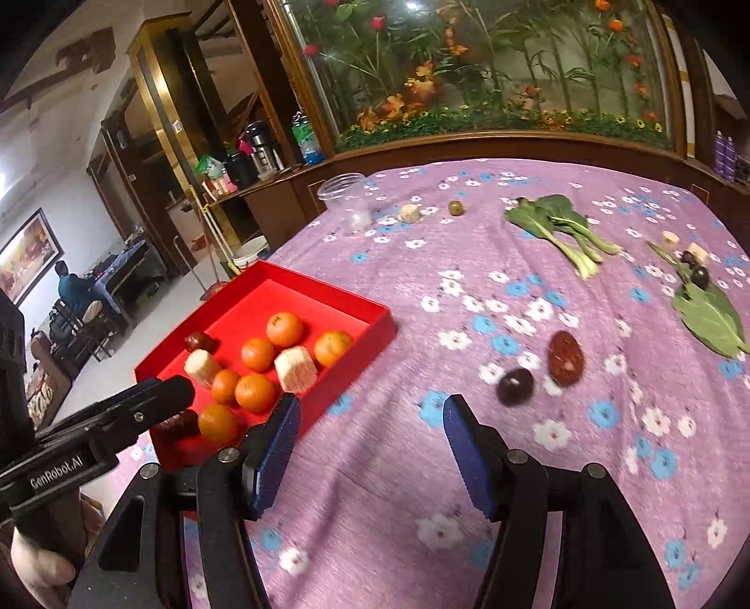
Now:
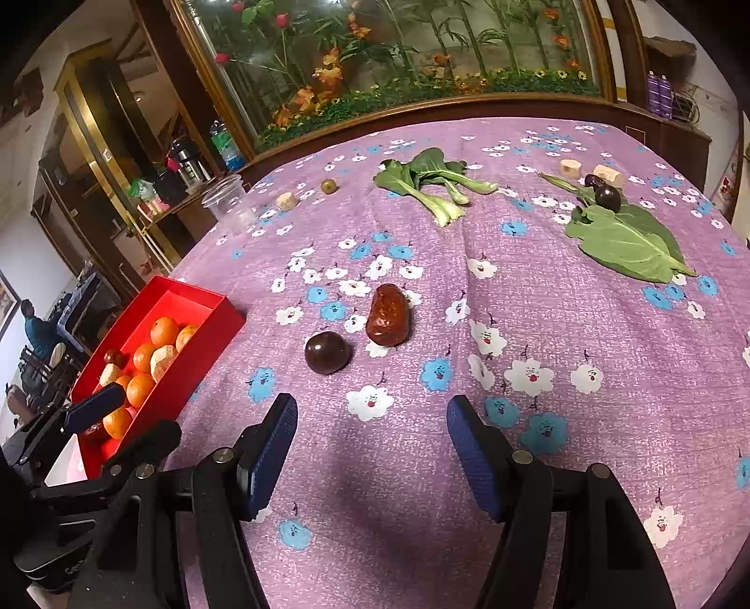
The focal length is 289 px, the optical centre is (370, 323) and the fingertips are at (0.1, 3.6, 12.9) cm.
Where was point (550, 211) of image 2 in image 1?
[659, 281]
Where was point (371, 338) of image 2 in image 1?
[550, 378]
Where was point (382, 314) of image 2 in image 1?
[571, 359]
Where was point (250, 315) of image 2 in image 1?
[404, 331]
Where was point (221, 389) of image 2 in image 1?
[388, 408]
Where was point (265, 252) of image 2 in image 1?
[401, 264]
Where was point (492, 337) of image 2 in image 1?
[634, 388]
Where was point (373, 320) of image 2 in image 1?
[562, 364]
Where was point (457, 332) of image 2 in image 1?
[620, 382]
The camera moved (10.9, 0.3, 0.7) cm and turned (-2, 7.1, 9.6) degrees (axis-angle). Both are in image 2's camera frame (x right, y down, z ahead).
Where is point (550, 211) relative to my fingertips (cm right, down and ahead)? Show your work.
In image 1: (659, 281)
Lens distortion: too large to triangulate
Depth ≈ 21.8 cm
Right of the camera ≈ 16.9 cm
Down from the camera ≈ -10.6 cm
Offset = (right, down, depth) - fingertips = (16.9, -10.6, 21.8) - (0.1, 3.6, 12.9) = (16.8, -14.2, 8.9) cm
Would the fingertips close on that exact spot? no
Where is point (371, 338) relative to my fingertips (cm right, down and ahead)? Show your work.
In image 1: (550, 378)
Lens distortion: too large to triangulate
Depth ≈ 17.3 cm
Right of the camera = (x - centre x) · depth / focal length = (371 - 370) · 17.3 / 289 = 0.1 cm
Down from the camera = (y - centre y) · depth / focal length = (338 - 323) · 17.3 / 289 = 0.9 cm
Offset = (right, down, depth) - fingertips = (0.1, 0.9, 17.3) - (0.1, 3.6, 12.9) = (0.0, -2.7, 4.4) cm
Would the fingertips close on that exact spot? no
